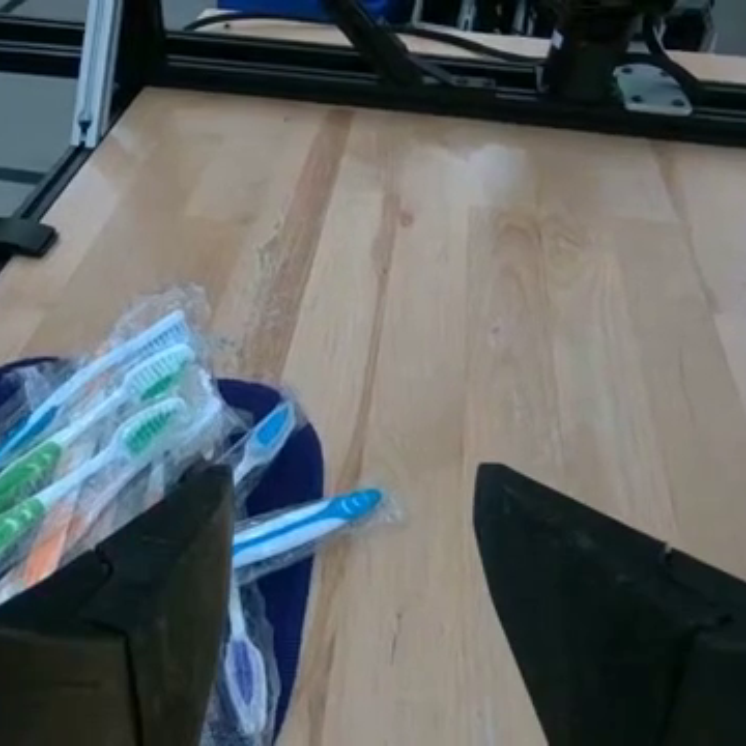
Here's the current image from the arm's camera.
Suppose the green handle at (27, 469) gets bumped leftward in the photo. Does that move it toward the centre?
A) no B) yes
A) no
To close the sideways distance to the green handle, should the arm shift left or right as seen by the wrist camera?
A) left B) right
A) left
